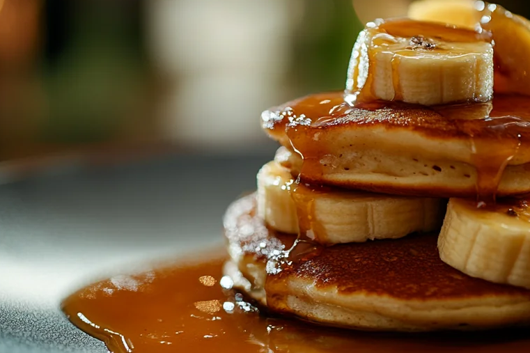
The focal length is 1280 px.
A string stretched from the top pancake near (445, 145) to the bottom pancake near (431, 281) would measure 1 inch.
